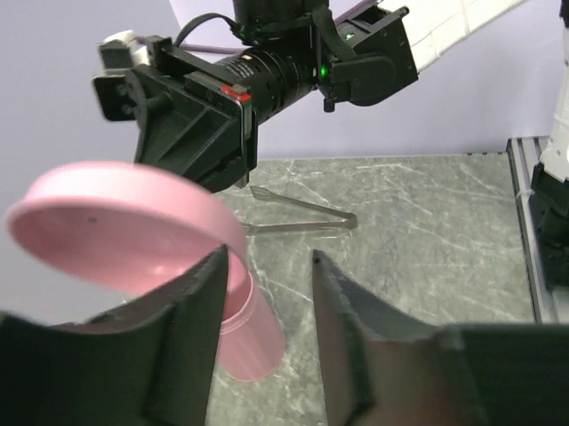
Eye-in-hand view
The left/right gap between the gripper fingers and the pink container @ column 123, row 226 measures 8 centimetres to the left.
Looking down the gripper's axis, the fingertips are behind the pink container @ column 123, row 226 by 3 centimetres.
